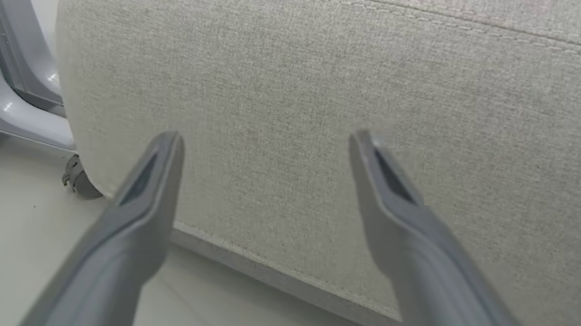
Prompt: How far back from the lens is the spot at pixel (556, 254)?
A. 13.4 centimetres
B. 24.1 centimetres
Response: B. 24.1 centimetres

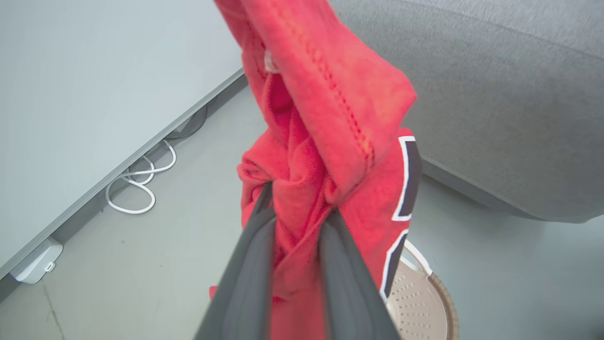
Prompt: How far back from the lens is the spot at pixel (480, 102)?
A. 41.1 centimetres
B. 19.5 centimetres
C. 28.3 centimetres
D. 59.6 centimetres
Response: C. 28.3 centimetres

